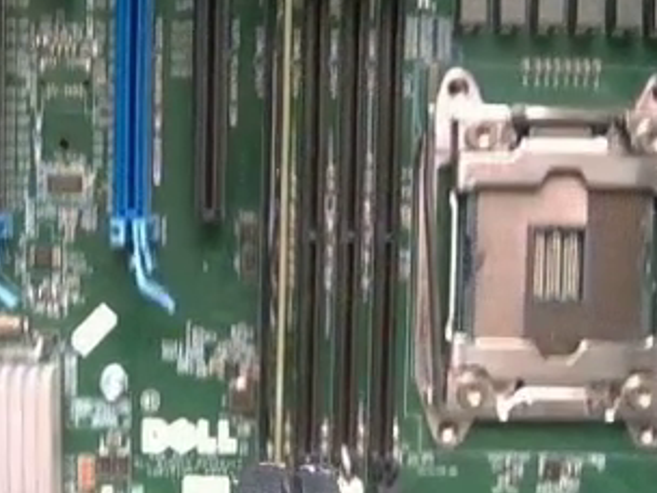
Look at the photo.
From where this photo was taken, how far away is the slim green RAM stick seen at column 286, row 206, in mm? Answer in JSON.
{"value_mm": 232}
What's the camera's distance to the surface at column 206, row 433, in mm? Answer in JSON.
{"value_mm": 238}
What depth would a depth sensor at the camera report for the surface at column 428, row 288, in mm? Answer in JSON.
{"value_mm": 236}
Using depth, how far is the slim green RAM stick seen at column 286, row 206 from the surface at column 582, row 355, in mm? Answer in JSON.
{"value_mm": 91}
